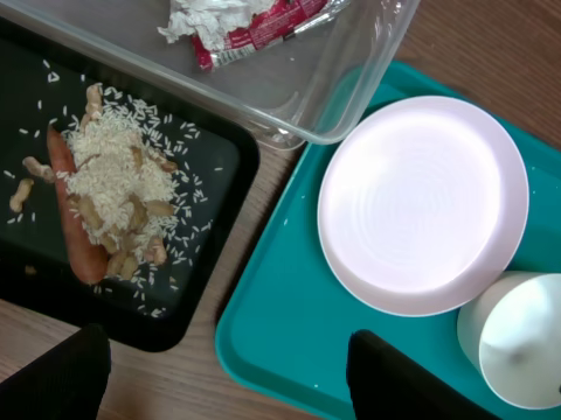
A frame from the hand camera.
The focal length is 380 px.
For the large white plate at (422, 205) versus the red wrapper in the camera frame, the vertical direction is down.
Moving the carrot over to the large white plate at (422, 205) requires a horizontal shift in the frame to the right.
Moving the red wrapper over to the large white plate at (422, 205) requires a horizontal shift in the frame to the right.
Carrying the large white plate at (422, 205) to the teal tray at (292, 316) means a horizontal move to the left in the frame.
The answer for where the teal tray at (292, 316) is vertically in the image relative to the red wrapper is down.
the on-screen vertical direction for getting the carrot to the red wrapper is up
